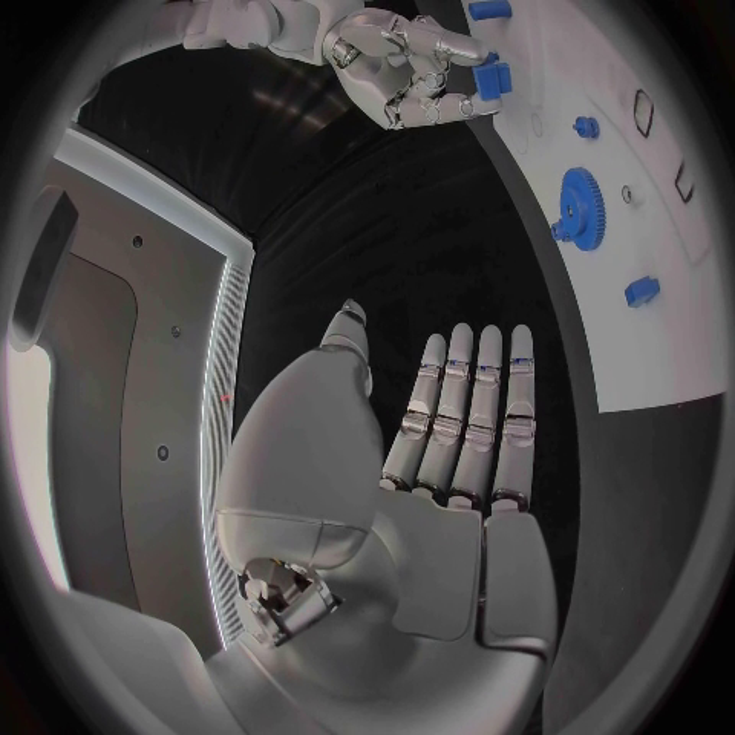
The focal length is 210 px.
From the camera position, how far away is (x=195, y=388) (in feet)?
3.419

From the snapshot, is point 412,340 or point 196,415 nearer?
point 412,340

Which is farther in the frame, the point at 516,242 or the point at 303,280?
the point at 303,280

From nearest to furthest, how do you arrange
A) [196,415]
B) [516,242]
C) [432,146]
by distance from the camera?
[516,242]
[432,146]
[196,415]

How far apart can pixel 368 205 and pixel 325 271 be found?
0.313m

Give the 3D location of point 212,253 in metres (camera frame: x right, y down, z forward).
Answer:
(-1.192, -0.670, 1.180)

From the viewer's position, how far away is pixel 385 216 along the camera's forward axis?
772mm

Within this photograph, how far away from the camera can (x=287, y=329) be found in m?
0.976

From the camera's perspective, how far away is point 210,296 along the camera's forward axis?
3.843 ft

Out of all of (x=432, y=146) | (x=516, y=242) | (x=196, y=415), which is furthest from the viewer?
(x=196, y=415)

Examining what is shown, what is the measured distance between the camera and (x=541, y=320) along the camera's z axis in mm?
443

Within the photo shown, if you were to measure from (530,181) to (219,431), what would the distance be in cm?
161.6

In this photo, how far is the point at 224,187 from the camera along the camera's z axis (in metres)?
1.020

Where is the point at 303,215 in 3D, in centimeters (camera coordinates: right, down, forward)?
(-41.8, -73.9, 110.4)

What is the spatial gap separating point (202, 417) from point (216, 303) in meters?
0.636

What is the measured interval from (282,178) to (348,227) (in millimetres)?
722

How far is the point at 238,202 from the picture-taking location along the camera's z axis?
114.9 centimetres

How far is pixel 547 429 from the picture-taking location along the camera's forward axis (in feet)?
1.303

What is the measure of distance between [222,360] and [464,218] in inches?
59.05

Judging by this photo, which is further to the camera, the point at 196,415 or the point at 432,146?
the point at 196,415

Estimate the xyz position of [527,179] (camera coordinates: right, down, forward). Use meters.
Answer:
(0.227, -0.217, 0.204)

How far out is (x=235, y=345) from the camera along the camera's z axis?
1262 millimetres

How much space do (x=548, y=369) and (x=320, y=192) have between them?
1312 mm
